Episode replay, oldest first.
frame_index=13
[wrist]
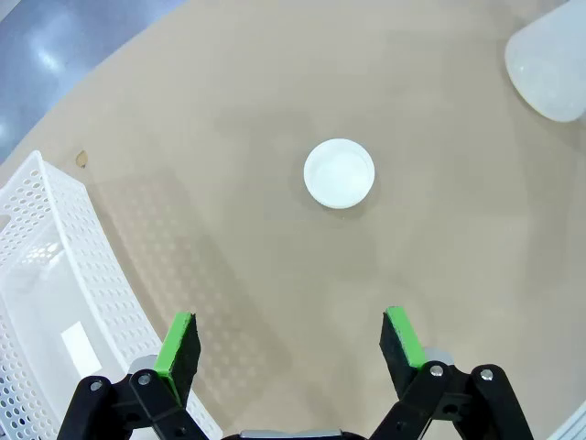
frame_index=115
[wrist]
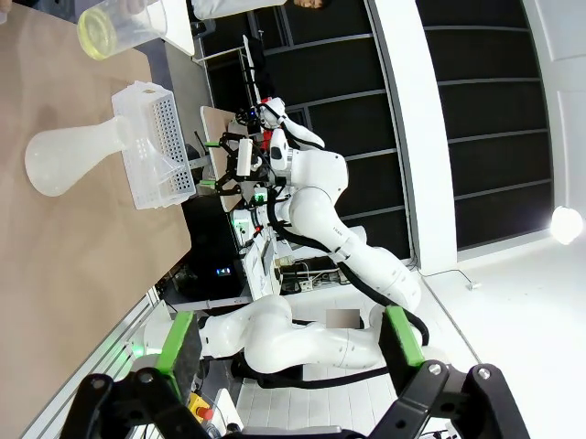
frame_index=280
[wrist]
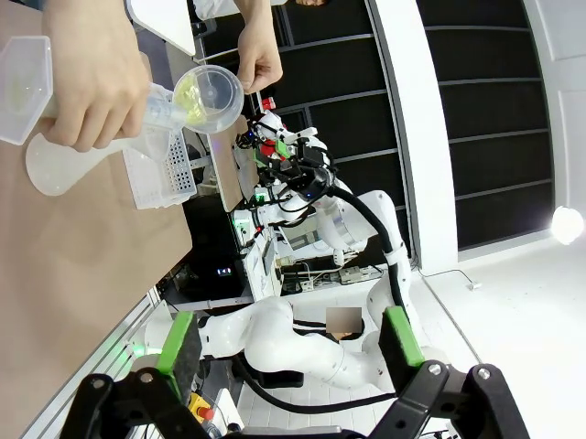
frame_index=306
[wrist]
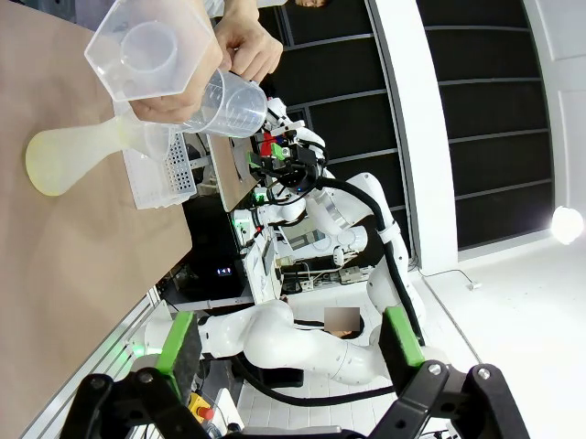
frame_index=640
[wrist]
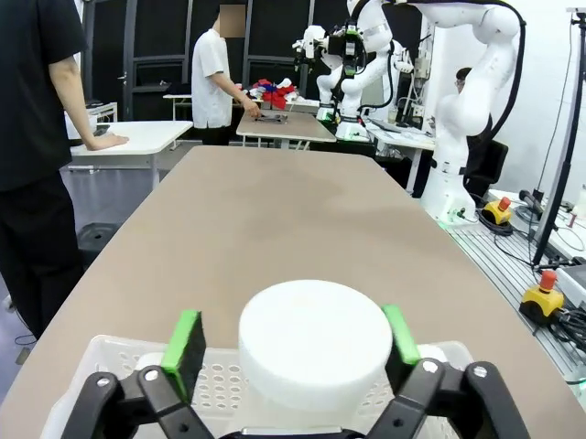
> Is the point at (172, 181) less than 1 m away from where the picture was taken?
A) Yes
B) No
A) Yes
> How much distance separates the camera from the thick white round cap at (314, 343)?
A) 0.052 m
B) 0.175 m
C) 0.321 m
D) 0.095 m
D) 0.095 m
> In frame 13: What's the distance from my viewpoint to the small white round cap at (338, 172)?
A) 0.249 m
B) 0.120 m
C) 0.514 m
A) 0.249 m
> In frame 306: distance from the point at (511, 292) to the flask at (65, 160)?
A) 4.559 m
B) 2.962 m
A) 4.559 m
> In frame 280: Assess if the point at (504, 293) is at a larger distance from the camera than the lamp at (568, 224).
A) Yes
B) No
A) Yes
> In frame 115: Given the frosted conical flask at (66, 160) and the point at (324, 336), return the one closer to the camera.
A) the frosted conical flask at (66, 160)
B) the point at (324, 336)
A) the frosted conical flask at (66, 160)
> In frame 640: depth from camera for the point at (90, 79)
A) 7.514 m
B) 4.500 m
B) 4.500 m
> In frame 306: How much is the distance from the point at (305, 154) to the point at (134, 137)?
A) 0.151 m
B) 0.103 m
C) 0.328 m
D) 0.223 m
C) 0.328 m
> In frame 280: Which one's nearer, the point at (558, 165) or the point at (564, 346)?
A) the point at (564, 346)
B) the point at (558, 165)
A) the point at (564, 346)
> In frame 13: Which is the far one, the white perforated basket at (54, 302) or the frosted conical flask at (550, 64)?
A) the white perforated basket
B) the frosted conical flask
A) the white perforated basket
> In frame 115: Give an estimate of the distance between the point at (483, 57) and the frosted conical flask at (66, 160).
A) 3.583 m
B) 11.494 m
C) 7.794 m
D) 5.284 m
D) 5.284 m
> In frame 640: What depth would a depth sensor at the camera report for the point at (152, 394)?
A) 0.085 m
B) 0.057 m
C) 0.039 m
A) 0.085 m
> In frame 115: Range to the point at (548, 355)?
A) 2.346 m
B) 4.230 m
A) 2.346 m
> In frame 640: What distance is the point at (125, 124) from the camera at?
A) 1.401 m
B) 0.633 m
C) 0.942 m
A) 1.401 m
